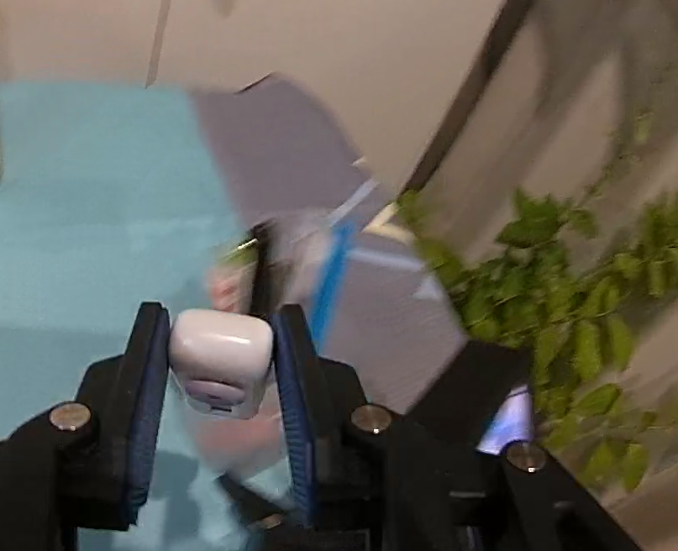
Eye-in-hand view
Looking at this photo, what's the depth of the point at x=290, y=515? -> Around 0.230 metres.
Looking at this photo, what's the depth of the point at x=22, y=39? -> Around 0.501 metres.
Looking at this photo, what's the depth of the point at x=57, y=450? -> Around 0.068 metres.
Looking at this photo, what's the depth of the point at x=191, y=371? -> Around 0.116 metres.
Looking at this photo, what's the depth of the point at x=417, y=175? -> Around 1.035 metres.
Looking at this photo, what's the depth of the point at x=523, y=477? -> Around 0.075 metres.
